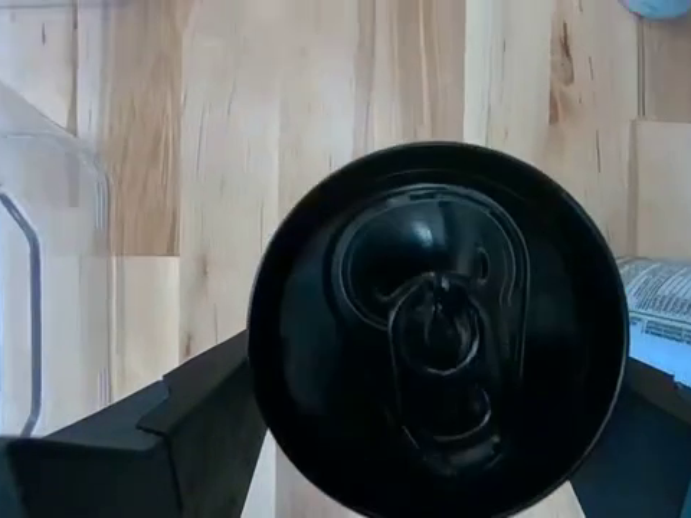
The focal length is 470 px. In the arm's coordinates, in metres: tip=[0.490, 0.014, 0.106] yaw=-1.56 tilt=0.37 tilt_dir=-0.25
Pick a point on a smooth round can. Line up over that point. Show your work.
Smooth round can: at (439, 330)
Going straight down, the gripper lands at: (410, 344)
Offset right in the picture ≈ 0.001 m
Offset up in the picture ≈ 0.006 m
Picture right, in the arm's axes = (cos(yaw), sin(yaw)) = (cos(-1.56), sin(-1.56)) = (0.011, -1.000)
Picture up, in the arm's axes = (-sin(yaw), cos(yaw)) = (1.000, 0.011)
Move = offset right × picture right + offset up × picture up = 0.001 × (0.011, -1.000) + 0.006 × (1.000, 0.011) = (0.006, -0.001) m
Target = tip + move = (0.490, 0.014) + (0.006, -0.001) = (0.496, 0.013) m
Length of the move = √(0.006² + (-0.001)²) = 0.006 m
Lined up already (within 0.02 m)? 0.006 < 0.02, so yes
